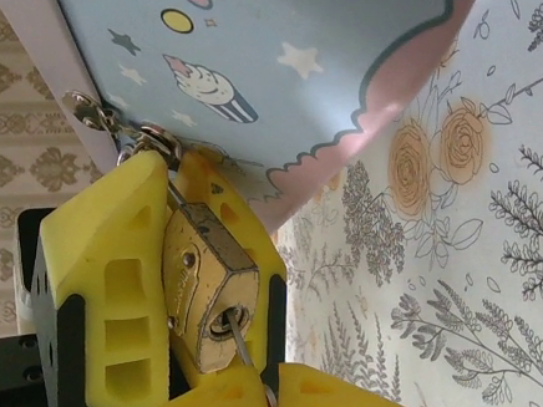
For the log: distance between the key located at <244, 352> and the point at <360, 303>?
17.9 centimeters
For the log: distance between the point at <363, 324> and the padlock located at <208, 286>?
18.8 centimeters
For the log: distance between the point at <486, 356> and the point at <442, 364>?
3.1 centimeters
For the log: distance between the point at <481, 143> and the point at <508, 392>?
7.8 centimeters
Depth check: is the point at <120, 220> in front of the point at <486, 356> from the camera's point of view? Write 1 for yes and 0 for no.
1
